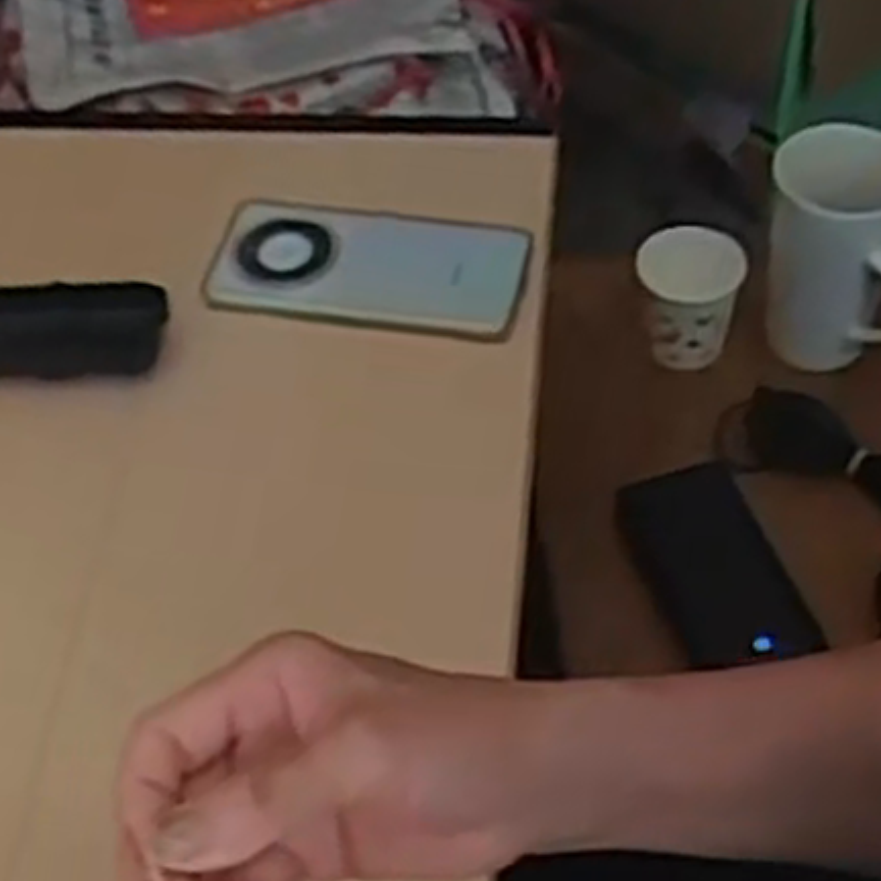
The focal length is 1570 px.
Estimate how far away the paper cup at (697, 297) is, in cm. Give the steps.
Edge pixels: (689, 224), (689, 371)
True size ≈ 9.9 cm
Size in pixels = 371 - 224 = 147 px
Depth = focal length × true size / size in pixels = 1570 × 9.9 / 147 = 105.7 cm
